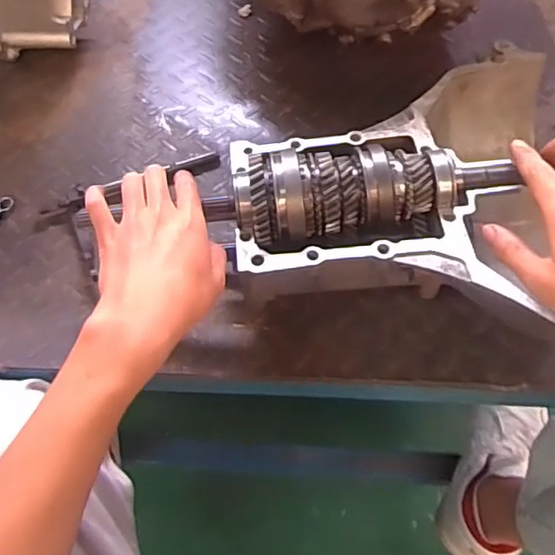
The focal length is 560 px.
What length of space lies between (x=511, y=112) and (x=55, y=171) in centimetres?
48.4

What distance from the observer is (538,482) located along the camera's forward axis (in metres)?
0.73

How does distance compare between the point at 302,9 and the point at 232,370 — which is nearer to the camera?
the point at 232,370

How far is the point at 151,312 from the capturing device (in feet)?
1.18

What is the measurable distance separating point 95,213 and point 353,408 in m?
0.84

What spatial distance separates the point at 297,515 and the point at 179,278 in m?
0.84

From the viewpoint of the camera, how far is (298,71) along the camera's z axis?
707 millimetres

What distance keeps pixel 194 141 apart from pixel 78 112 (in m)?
0.15

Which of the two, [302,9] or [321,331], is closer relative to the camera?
[321,331]

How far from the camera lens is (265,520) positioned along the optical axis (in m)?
1.10

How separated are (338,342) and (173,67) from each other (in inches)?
16.33

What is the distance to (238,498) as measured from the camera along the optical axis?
108.6cm

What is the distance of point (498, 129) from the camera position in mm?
583

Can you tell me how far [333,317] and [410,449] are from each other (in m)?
0.69

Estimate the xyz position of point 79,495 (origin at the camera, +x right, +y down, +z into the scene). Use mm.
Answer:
(-120, 128, 344)

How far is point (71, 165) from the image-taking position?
0.61m

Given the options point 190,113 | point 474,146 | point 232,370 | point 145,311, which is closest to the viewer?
point 145,311

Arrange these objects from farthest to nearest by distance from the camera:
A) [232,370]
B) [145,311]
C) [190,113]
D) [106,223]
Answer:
1. [190,113]
2. [232,370]
3. [106,223]
4. [145,311]

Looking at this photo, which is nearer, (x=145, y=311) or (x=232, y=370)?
(x=145, y=311)

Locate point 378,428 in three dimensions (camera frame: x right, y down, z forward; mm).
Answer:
(177, 271, 1154)

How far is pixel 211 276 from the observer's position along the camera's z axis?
40.9 cm

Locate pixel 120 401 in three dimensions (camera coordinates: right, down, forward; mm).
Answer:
(-98, 75, 348)

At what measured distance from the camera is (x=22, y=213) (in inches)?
22.29
